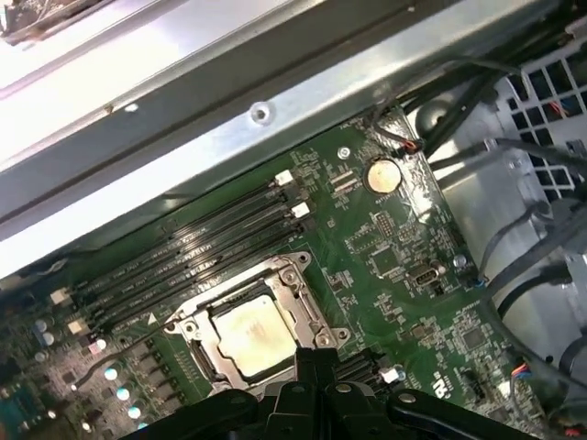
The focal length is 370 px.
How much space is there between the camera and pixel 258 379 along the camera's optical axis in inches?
9.07

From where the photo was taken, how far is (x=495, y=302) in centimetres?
25.0

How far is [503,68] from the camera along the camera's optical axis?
20.9 cm

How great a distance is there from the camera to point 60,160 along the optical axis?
2.87 inches

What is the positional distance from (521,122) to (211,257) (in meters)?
0.21

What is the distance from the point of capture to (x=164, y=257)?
227 millimetres

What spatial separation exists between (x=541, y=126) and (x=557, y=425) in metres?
0.20

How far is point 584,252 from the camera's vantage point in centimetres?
15.1

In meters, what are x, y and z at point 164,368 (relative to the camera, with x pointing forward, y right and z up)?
(0.233, -0.082, -0.093)

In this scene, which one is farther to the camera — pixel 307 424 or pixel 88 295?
pixel 88 295

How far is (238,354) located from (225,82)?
19.2cm

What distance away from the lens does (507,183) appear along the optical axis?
0.804 ft

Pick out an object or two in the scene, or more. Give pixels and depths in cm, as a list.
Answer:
- cpu (249, 335): 22.7 cm

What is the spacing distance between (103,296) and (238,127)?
0.20 meters

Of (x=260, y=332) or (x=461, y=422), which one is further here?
(x=260, y=332)

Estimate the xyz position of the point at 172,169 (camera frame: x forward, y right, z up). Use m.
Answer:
(0.075, -0.025, 0.012)

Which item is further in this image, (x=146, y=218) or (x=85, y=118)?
(x=85, y=118)

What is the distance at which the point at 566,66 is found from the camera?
0.18m
